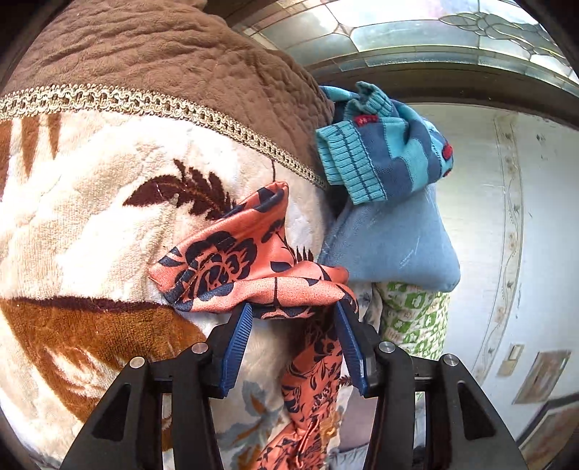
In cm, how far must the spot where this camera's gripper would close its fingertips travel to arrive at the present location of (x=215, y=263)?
5.4

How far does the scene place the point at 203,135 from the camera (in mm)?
129

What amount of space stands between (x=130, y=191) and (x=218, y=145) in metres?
0.072

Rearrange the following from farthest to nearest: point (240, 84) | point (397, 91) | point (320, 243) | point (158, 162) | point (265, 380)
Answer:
1. point (397, 91)
2. point (320, 243)
3. point (265, 380)
4. point (240, 84)
5. point (158, 162)

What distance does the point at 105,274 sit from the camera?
0.082m

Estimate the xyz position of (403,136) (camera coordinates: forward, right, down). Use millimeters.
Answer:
(220, 137, -131)

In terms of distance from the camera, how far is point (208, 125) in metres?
0.132

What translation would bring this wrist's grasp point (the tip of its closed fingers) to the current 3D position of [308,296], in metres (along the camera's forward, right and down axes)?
(0.002, 0.012, -0.004)

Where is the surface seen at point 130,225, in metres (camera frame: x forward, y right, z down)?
(0.095, -0.082, -0.011)

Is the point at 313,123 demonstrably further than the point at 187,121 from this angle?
Yes

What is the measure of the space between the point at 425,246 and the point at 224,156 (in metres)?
0.300

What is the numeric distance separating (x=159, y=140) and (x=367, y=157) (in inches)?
7.94

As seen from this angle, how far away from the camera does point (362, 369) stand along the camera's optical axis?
0.071 metres

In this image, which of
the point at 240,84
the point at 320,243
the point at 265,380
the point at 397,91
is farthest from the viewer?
the point at 397,91

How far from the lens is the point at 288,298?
13.0 cm

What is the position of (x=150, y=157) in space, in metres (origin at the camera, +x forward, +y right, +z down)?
(0.101, -0.077, -0.049)

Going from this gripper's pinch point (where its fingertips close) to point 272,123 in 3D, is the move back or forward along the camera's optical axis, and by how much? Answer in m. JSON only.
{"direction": "forward", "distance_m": 0.055}

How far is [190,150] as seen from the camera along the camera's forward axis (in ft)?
0.403

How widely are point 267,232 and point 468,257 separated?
920 mm

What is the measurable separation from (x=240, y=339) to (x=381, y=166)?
0.710 ft

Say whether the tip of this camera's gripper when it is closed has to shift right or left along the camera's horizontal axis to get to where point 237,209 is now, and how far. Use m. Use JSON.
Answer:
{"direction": "left", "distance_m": 0.036}

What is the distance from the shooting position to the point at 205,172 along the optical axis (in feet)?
0.441

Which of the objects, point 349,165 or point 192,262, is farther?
point 349,165

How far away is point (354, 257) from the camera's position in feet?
0.934

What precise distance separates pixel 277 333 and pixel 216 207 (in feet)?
0.456

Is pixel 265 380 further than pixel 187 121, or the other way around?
pixel 265 380

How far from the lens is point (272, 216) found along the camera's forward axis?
170mm
